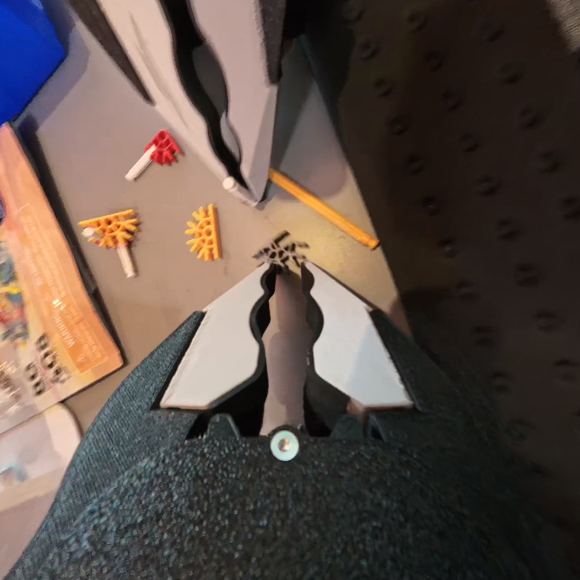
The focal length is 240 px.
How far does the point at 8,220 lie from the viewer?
217 mm

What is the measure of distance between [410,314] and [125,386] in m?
0.130

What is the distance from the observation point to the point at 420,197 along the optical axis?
0.119 metres

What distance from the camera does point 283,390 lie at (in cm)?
16.3

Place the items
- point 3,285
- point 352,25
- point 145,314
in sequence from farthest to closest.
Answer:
point 3,285, point 145,314, point 352,25

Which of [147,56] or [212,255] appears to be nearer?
[147,56]

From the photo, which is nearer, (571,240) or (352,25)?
(571,240)

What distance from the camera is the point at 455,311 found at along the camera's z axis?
0.380 ft

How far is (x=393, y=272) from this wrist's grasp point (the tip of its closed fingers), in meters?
0.060

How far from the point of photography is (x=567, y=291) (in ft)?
0.336

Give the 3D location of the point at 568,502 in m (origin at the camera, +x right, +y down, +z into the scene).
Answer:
(0.119, 0.091, 0.104)

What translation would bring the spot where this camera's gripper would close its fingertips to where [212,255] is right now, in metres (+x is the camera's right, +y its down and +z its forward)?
(-0.056, -0.009, 0.024)

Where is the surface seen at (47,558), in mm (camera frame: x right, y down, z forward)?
(-40, 45, 41)

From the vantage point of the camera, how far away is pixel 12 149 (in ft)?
0.683

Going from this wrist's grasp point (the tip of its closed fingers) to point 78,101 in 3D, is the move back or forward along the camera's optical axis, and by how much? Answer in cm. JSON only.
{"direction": "forward", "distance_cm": 5.7}

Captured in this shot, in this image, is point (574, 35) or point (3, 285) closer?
point (574, 35)

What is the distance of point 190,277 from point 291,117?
0.424 ft

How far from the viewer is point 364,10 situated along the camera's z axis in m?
0.124

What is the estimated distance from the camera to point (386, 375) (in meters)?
0.070

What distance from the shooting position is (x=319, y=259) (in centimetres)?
15.4

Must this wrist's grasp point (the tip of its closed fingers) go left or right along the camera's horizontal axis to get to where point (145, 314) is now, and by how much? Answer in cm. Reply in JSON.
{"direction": "left", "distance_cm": 11.6}

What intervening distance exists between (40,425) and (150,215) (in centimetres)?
23.2

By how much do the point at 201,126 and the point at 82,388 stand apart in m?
0.229

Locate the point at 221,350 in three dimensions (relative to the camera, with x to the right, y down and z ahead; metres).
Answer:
(-0.022, 0.020, 0.078)

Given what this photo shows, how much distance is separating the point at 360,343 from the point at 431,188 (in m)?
0.088

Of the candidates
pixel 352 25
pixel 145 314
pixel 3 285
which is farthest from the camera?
pixel 3 285

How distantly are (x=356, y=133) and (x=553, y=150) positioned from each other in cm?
8.5
